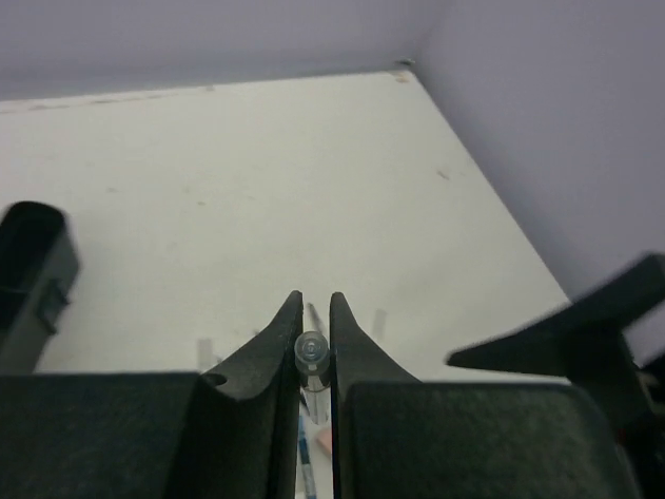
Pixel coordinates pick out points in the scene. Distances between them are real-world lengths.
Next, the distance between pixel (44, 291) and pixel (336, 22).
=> 24.0 inches.
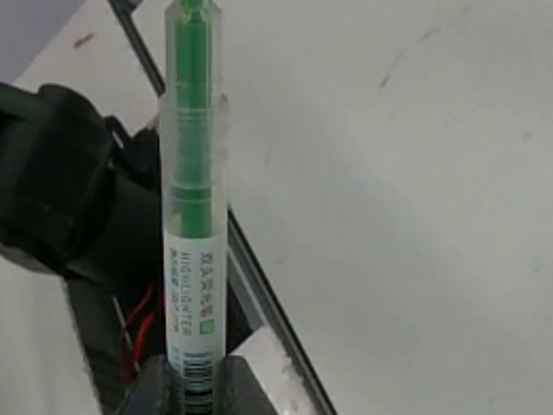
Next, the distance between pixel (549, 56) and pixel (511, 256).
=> 4.0 inches.
